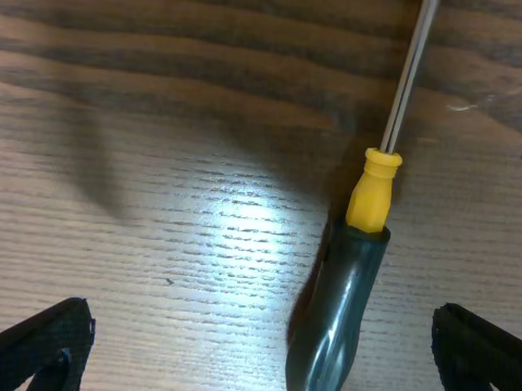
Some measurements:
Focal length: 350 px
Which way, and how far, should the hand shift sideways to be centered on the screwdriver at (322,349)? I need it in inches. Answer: 0.8 in to the right
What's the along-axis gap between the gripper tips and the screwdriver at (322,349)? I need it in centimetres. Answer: 1.3 cm
